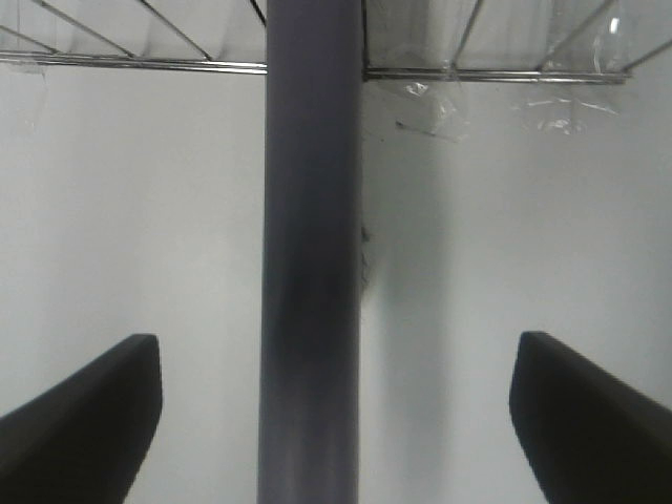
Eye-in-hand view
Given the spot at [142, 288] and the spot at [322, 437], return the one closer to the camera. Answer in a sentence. Weighing the spot at [142, 288] against the spot at [322, 437] for camera distance, the nearer is the spot at [322, 437].
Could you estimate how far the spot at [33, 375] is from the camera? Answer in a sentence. From the lens, the spot at [33, 375] is about 28.1 cm away.
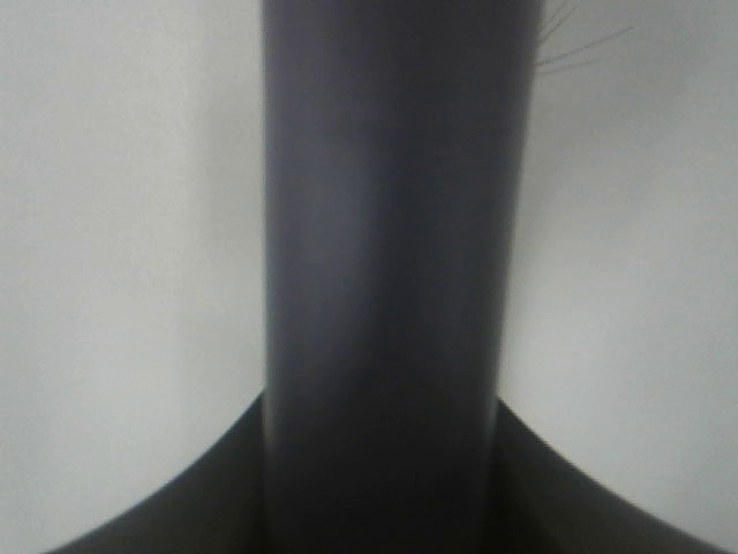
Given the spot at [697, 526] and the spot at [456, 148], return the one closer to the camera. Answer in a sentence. Weighing the spot at [697, 526] against the spot at [456, 148] for camera distance, the nearer is the spot at [456, 148].
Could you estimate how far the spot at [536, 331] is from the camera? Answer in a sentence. From the lens, the spot at [536, 331] is about 17.9 cm away.
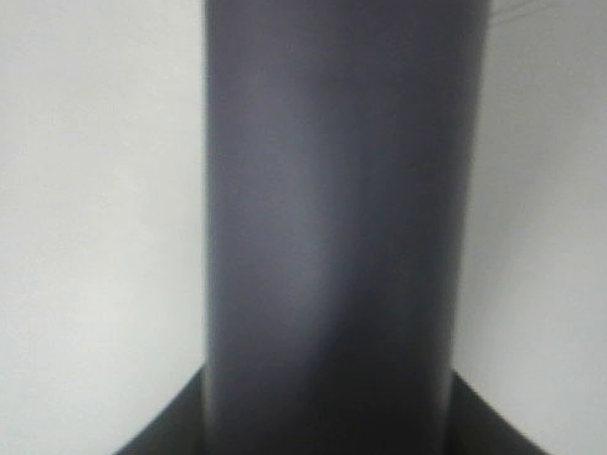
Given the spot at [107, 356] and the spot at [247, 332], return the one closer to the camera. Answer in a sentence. Weighing the spot at [107, 356] against the spot at [247, 332] for camera distance, the nearer is the spot at [247, 332].
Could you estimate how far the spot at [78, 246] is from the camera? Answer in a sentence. From the lens, the spot at [78, 246] is about 21.3 cm away.
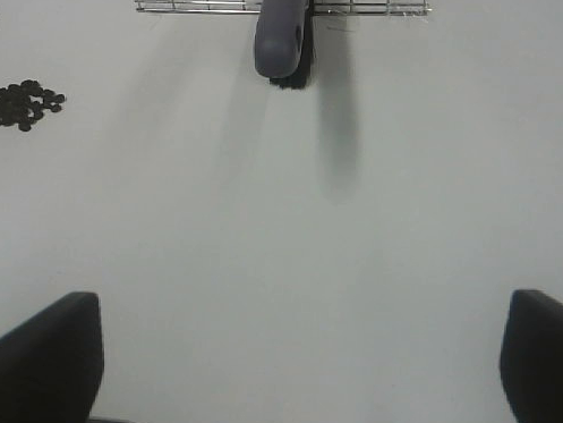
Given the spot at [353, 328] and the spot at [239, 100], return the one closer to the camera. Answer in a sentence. Weighing the spot at [353, 328] against the spot at [239, 100] for camera distance, the nearer is the spot at [353, 328].
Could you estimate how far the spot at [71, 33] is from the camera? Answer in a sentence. From the lens, the spot at [71, 33] is about 57.1 cm away.
